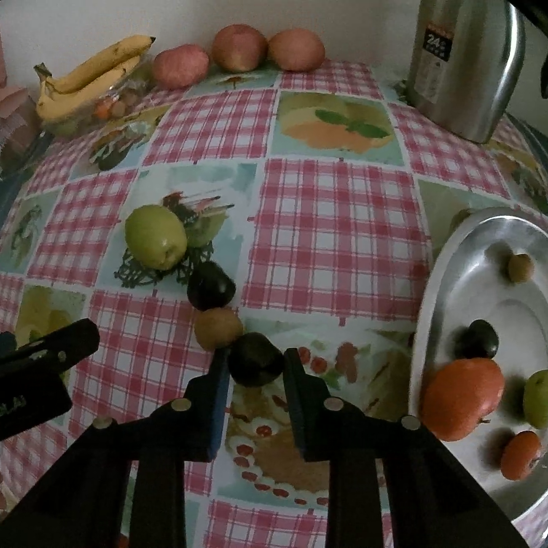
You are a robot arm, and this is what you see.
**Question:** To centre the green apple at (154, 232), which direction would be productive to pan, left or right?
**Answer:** left

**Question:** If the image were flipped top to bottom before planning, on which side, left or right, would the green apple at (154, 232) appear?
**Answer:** left

